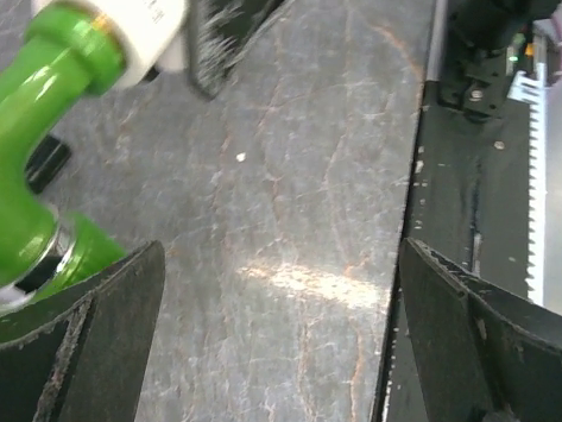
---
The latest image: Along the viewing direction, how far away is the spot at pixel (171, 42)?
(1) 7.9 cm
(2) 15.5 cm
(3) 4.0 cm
(2) 15.5 cm
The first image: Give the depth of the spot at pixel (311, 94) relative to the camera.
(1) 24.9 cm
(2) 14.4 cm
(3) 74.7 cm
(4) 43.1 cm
(4) 43.1 cm
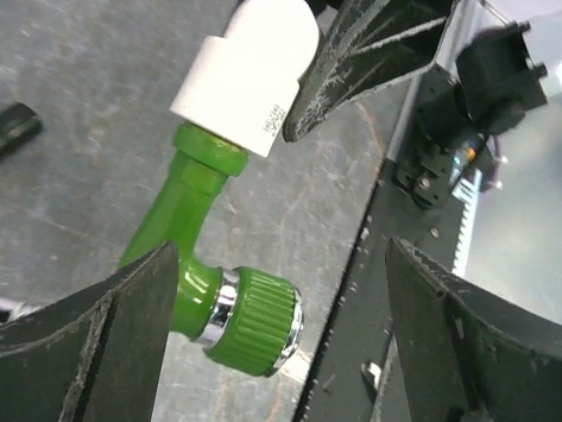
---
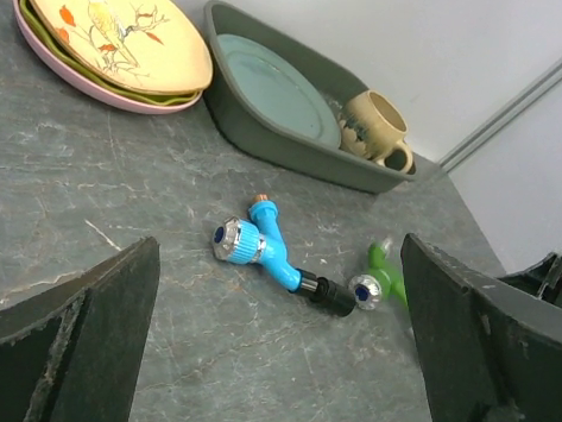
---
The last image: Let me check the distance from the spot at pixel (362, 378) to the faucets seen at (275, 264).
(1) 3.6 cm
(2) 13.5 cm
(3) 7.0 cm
(2) 13.5 cm
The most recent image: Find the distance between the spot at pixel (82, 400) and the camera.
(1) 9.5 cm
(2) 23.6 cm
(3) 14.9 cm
(1) 9.5 cm
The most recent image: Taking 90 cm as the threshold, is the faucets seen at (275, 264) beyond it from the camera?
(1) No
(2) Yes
(1) No
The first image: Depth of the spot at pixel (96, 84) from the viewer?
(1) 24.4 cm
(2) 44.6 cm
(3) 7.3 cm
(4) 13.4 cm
(4) 13.4 cm
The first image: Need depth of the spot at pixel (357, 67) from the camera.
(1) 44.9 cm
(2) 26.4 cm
(1) 44.9 cm
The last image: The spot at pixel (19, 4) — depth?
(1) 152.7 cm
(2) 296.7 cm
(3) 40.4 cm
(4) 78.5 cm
(3) 40.4 cm
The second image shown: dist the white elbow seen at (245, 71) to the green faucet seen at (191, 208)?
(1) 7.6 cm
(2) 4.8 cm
(2) 4.8 cm
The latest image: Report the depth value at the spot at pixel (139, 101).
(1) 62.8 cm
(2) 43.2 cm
(2) 43.2 cm
